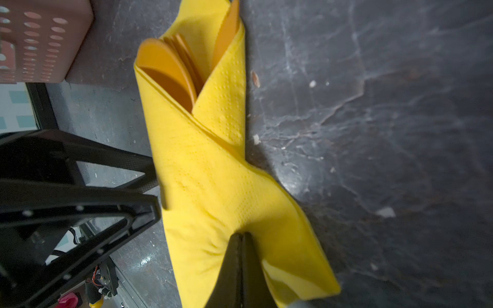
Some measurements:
Question: How much space is there between your fingertips and the thin bright yellow paper napkin @ <208, 173>? Measure in cm.
Answer: 4.3cm

